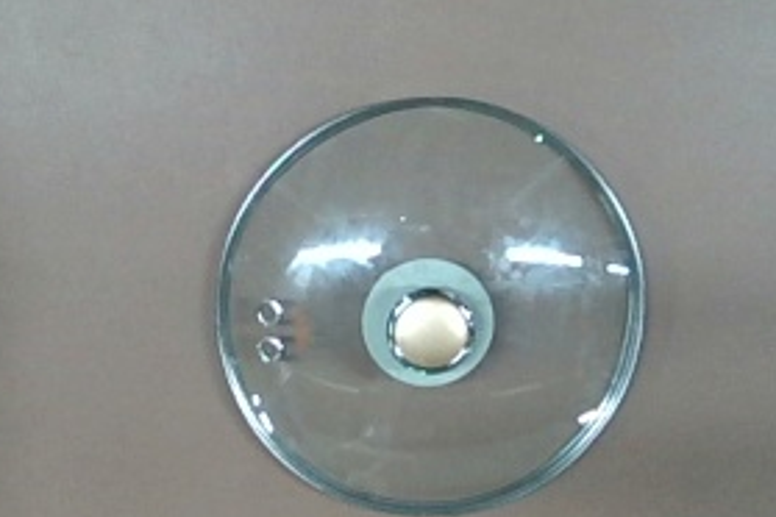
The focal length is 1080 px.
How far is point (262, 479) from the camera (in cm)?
64.0
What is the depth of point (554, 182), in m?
0.597
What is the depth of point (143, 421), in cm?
63.9
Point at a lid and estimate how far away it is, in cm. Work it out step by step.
Location: (432, 304)
Edges: (218, 307), (643, 307)
Apparent size = 643 - 218 = 425 px
Actual size ≈ 24.0 cm
Depth = focal length · actual size / apparent size = 1080 · 24.0 / 425 = 61.0 cm
